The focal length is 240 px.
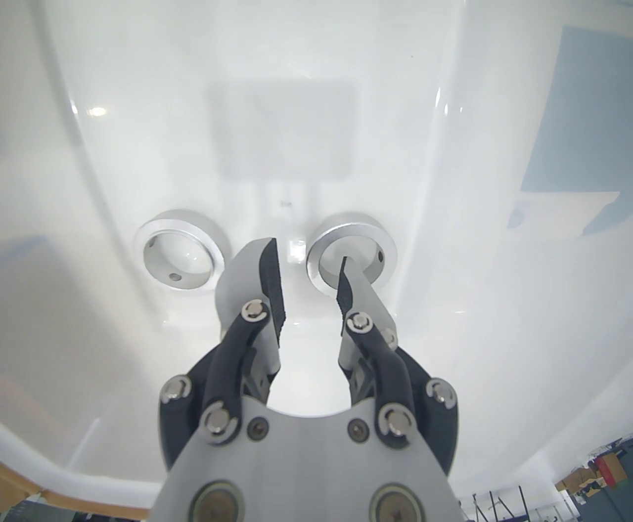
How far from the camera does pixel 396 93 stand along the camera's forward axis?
103 millimetres

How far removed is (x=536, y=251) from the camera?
149 mm

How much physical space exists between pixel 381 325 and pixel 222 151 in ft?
0.355

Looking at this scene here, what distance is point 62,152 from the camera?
110 millimetres

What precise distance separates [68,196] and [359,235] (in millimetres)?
161

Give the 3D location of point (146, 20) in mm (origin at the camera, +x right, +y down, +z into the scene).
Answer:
(-66, -99, 86)

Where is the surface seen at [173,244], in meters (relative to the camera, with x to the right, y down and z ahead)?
(-0.079, -0.012, 0.137)

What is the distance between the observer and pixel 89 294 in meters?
0.155

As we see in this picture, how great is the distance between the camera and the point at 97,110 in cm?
10.2

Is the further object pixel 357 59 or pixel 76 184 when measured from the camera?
pixel 76 184

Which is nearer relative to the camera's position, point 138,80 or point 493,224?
point 138,80

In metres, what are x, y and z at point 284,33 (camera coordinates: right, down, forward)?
(-0.010, -0.094, 0.091)

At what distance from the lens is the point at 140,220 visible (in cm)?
13.0

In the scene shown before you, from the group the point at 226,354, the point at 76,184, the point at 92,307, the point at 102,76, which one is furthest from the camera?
the point at 92,307

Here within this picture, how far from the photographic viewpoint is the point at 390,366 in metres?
0.075

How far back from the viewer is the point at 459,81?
0.100 metres

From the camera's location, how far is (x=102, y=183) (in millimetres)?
119

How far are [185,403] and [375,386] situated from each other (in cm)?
5.5

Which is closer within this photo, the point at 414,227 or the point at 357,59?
the point at 357,59

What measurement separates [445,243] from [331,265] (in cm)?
7.2

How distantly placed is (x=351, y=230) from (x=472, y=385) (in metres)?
0.226

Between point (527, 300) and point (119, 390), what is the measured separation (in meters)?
0.359

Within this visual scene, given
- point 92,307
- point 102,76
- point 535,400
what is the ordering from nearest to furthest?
point 102,76 < point 92,307 < point 535,400
